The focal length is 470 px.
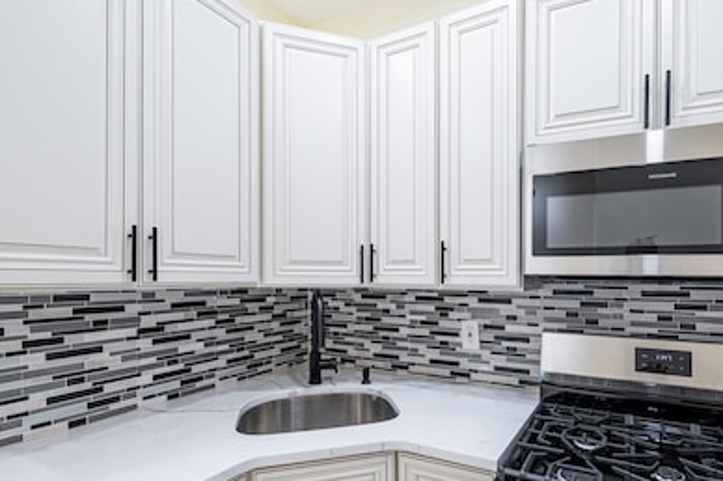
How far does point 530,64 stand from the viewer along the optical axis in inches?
59.2

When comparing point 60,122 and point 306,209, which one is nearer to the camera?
point 60,122

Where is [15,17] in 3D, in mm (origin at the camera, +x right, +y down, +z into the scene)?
(-700, -449, 1134)

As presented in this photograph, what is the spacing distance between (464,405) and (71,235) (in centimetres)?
123

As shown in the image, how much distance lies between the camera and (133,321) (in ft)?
5.38

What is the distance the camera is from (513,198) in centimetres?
148

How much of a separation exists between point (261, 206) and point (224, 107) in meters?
0.32

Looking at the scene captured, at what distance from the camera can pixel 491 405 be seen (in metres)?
1.55

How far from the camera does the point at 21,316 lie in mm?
1372

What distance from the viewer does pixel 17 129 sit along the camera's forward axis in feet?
3.64

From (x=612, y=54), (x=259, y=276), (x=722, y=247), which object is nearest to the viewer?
(x=722, y=247)

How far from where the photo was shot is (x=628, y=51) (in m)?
1.34

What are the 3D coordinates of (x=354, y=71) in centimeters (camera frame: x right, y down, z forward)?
(-1, -61, 185)

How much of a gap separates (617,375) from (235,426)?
1236 mm

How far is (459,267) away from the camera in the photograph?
1.57 m

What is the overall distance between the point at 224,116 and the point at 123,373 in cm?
88

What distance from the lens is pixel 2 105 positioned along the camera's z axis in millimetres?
1091

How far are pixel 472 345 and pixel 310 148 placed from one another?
3.23ft

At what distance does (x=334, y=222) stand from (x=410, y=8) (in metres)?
1.09

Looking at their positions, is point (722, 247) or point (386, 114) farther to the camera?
point (386, 114)

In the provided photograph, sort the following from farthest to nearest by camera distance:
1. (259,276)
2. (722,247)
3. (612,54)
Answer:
1. (259,276)
2. (612,54)
3. (722,247)

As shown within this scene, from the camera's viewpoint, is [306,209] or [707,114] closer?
[707,114]

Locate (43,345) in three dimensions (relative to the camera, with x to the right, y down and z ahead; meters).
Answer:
(-0.87, 0.30, 1.41)
